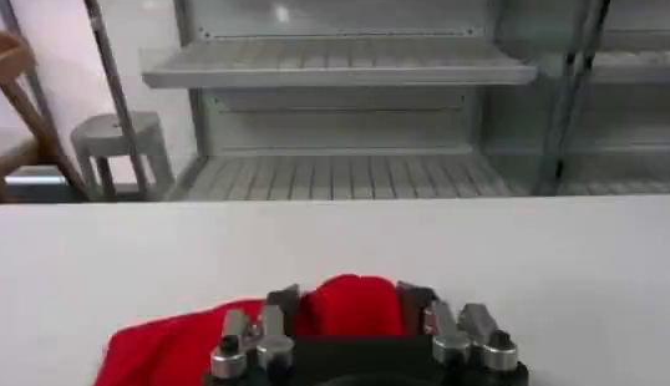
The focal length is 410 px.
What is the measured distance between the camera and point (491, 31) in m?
1.206

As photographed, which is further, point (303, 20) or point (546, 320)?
point (303, 20)

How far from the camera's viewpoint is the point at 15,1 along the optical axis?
4.752 ft

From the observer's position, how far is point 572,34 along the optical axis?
0.820 metres

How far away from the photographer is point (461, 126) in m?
1.332

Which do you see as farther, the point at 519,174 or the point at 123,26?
the point at 519,174

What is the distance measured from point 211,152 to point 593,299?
4.381 ft

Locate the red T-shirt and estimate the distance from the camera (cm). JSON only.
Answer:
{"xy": [343, 306], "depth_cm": 21.4}

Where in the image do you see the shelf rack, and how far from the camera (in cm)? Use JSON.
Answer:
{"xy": [336, 70], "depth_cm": 94.4}

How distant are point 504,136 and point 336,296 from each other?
3.543 feet

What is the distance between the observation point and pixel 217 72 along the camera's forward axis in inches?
37.65

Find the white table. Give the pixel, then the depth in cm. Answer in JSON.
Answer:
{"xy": [585, 275], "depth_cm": 24.0}

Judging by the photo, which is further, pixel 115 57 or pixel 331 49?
pixel 331 49

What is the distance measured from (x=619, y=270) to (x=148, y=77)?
3.253 ft

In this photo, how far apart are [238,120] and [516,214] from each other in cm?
117.3

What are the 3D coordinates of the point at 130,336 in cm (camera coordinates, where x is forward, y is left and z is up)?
(20.6, 10.4, -7.3)

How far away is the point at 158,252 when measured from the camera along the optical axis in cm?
27.0

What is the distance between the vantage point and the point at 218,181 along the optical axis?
1285mm

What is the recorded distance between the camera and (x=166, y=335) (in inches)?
8.01

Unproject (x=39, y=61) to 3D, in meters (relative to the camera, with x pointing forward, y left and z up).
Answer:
(1.541, 1.086, 0.480)
